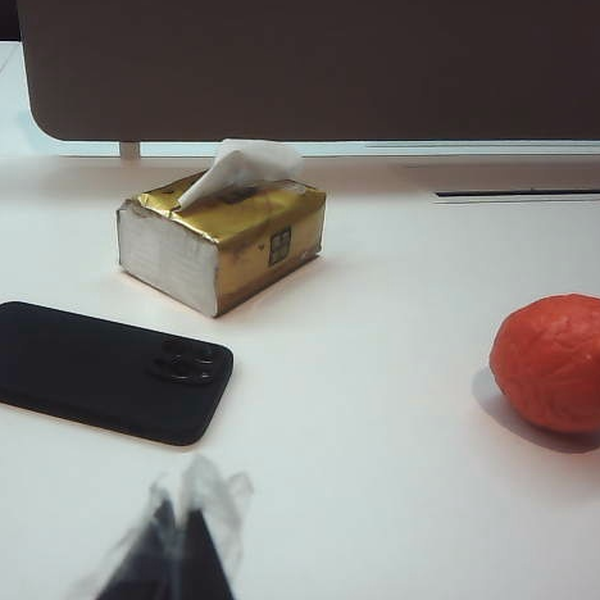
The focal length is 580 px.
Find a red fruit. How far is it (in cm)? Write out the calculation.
Position in the image: (563, 349)
Endpoints: (561, 296), (561, 431)
Span in the image = 431 - 296 = 135 px
Physical span: about 6.9 cm
Distance from the camera = focal length * physical span / span in the image = 580 * 6.9 / 135 = 29.6 cm
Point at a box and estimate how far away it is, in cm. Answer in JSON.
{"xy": [213, 253], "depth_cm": 37.2}
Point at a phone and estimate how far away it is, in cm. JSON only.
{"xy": [116, 376], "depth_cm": 32.6}
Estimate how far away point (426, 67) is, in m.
0.662
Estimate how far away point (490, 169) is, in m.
0.699
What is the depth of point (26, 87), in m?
0.905
